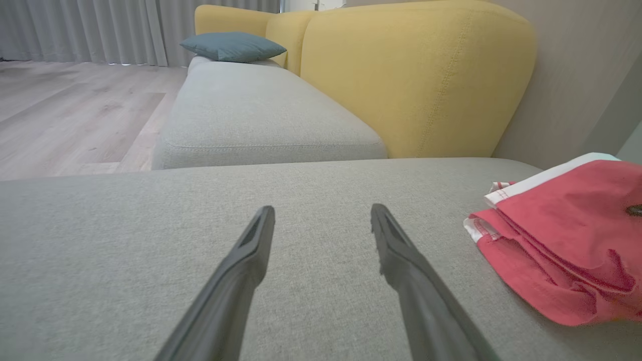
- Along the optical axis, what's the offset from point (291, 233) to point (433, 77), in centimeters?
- That's about 31.8 centimetres.
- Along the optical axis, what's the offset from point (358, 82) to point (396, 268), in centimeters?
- That's about -75.6 centimetres.
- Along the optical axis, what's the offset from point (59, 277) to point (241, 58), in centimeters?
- That's about 122.4 centimetres.
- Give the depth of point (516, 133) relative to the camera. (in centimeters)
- The camera is 67.0 centimetres from point (516, 133).
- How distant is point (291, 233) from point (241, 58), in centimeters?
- Just about 147.6 centimetres.
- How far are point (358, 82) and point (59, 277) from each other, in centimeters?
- 85.9 centimetres or so.
